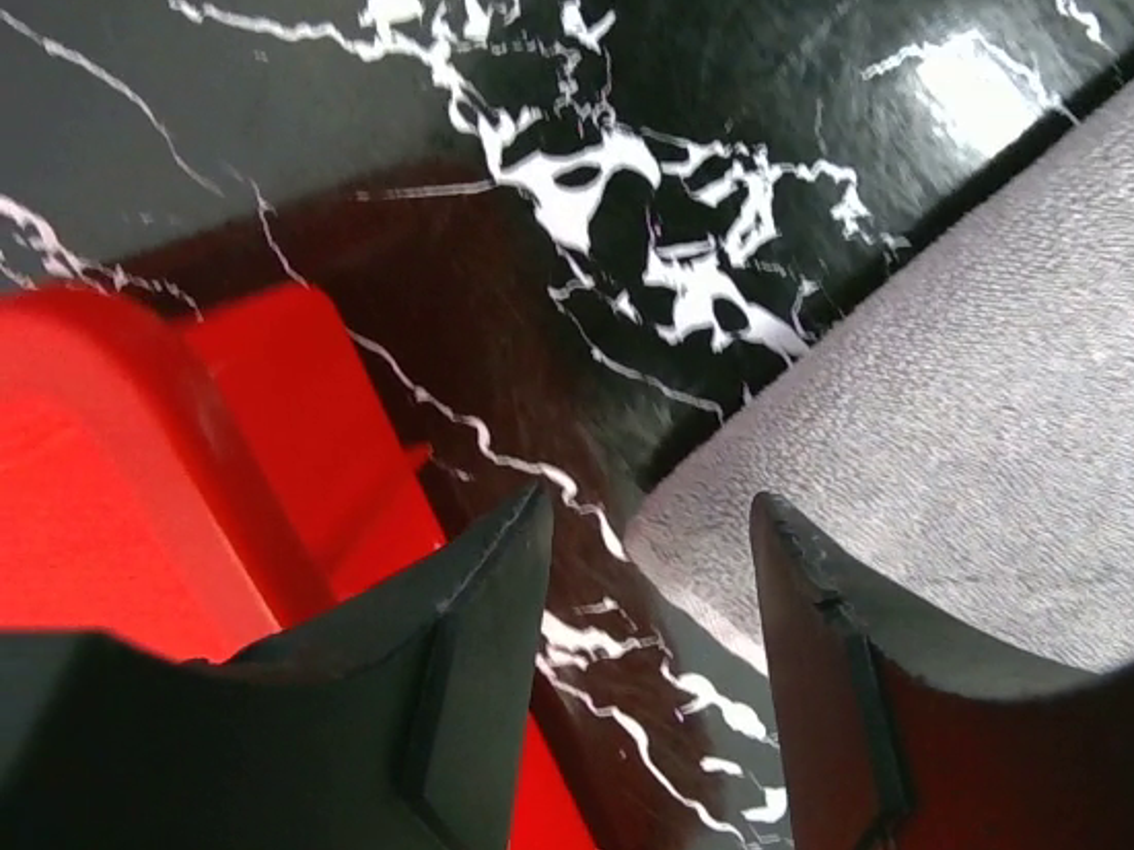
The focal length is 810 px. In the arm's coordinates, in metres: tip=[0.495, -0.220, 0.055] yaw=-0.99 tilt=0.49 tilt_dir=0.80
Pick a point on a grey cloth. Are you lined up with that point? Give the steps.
Grey cloth: at (1058, 427)
Going straight down, the gripper lands at: (672, 423)
Error right in the image: about 0.080 m
Error up in the image: about 0.010 m
Image right, in the arm's axes = (cos(yaw), sin(yaw)) = (cos(-0.99), sin(-0.99)) = (0.549, -0.836)
Image up, in the arm's axes = (-sin(yaw), cos(yaw)) = (0.836, 0.549)
Move = error right * image right + error up * image up = 0.080 * (0.549, -0.836) + 0.010 * (0.836, 0.549) = (0.052, -0.061) m
New position = tip + move = (0.495, -0.220) + (0.052, -0.061) = (0.547, -0.281) m
Distance to move = sqrt(0.052^2 + (-0.061)^2) = 0.080 m
Lined up (within 0.02 m)? 0.080 >= 0.02, so no
